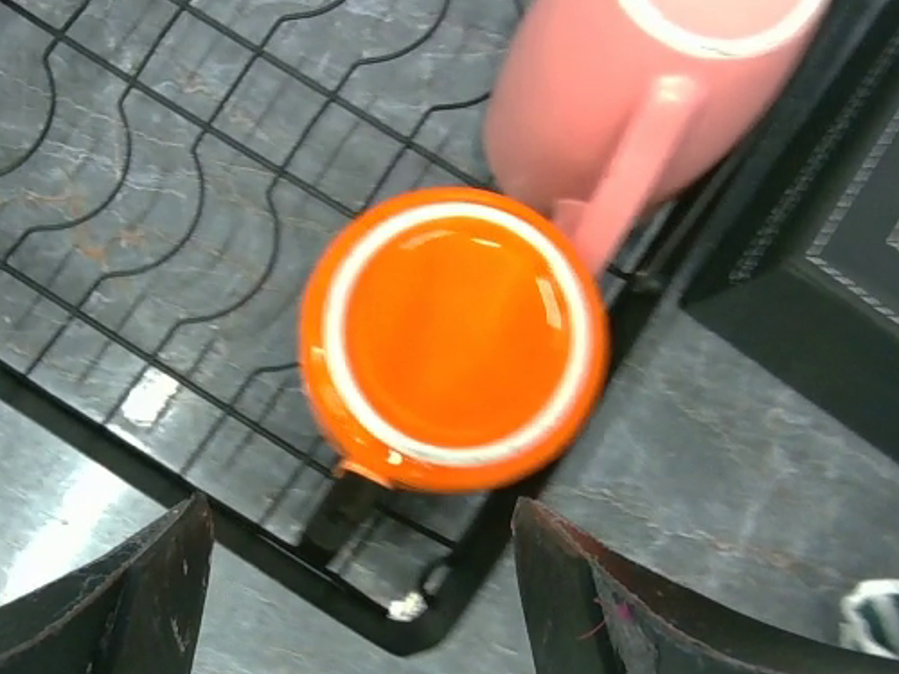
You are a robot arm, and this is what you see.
Between the claim that the pink mug at column 631, row 85 is further left than the orange mug at column 455, row 331 and the claim that the orange mug at column 455, row 331 is further left than the pink mug at column 631, row 85, which is correct, the second claim or the first claim? Format: JSON
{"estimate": "the second claim"}

Which is horizontally closer to the image's left edge, the pink mug at column 631, row 85 or the orange mug at column 455, row 331? Format: JSON
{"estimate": "the orange mug"}

If fog creeps into the image from the top edge, which of the orange mug at column 455, row 331 or the pink mug at column 631, row 85 is swallowed first? Format: JSON
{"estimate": "the pink mug"}

